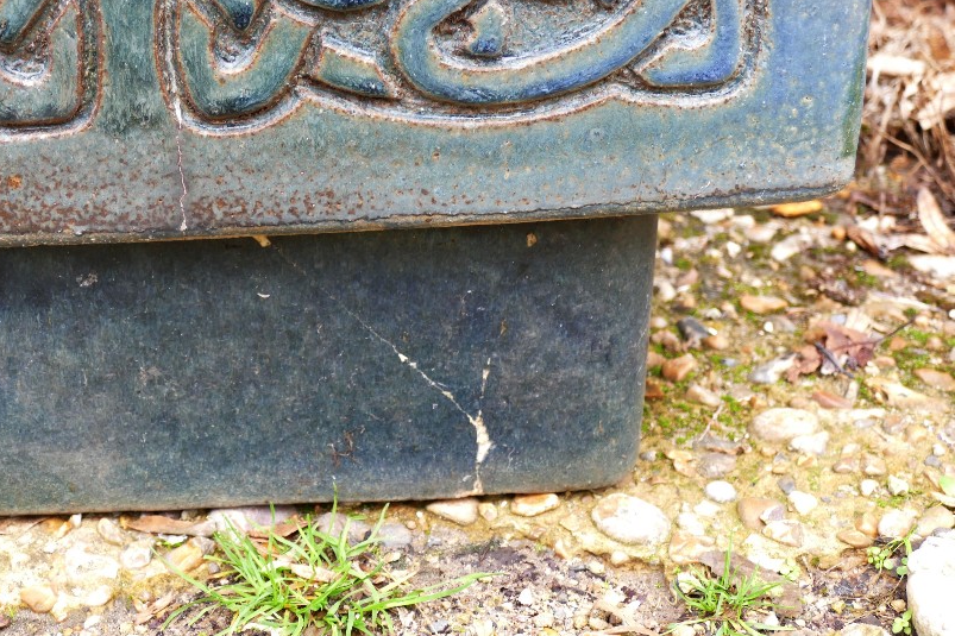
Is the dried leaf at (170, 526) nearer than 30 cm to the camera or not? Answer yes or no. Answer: No
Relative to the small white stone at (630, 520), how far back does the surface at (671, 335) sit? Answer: 11.5 cm
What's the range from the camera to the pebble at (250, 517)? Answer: 65.1 cm
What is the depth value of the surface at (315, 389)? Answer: 63.1 cm
